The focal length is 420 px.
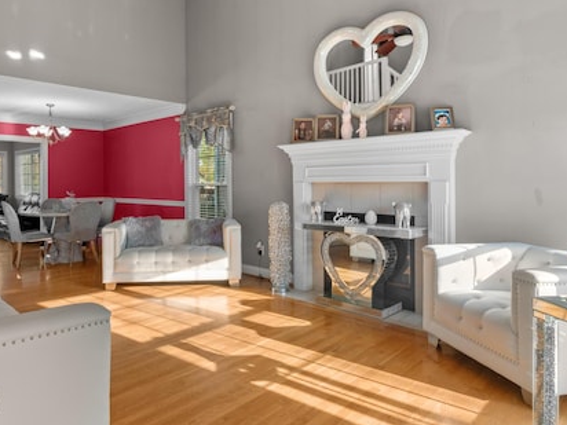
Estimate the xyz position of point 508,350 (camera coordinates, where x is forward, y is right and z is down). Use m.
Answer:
(2.53, 1.26, 0.77)

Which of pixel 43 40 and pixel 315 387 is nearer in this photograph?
pixel 315 387

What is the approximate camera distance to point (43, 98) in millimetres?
5789

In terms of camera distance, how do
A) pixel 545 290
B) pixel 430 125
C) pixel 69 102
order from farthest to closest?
pixel 69 102 > pixel 430 125 > pixel 545 290

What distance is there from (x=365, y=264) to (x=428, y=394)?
158 cm

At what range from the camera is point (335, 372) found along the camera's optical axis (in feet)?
9.15

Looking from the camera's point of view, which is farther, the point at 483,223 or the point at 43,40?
the point at 43,40

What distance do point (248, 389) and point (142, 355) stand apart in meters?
0.90

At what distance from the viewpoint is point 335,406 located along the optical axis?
2368mm

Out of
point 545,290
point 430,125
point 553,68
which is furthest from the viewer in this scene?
point 430,125

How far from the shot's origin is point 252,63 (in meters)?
5.25

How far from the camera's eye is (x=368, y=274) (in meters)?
4.00

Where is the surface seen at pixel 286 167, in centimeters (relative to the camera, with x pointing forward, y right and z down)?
(502, 3, -55)

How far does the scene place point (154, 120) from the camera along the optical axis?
696cm

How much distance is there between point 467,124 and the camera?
3671 mm

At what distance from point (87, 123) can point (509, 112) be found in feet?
24.2

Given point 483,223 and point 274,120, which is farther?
point 274,120

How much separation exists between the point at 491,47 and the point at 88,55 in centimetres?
448

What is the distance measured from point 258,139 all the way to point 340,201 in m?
1.40

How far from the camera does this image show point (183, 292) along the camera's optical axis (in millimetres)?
4636

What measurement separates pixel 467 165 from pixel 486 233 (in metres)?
0.58

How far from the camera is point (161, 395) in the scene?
2.41 metres

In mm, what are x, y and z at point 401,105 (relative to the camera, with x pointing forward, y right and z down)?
(3922, 1068, -994)
